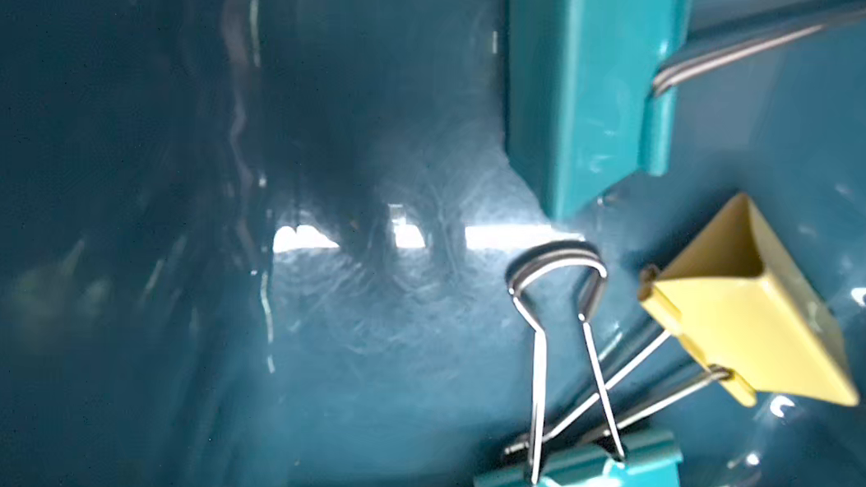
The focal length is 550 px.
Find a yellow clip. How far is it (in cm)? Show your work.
Position in the image: (734, 301)
Edge pixels: (717, 364), (811, 287)
Size in pixels = sqrt((811 - 717)^2 + (364 - 287)^2) = 122 px
Physical size: about 2.5 cm
Distance from the camera = focal length * physical size / size in pixels = 550 * 2.5 / 122 = 11.3 cm
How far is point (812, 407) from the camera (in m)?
0.141
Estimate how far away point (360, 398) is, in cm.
11.9
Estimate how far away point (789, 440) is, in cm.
14.5
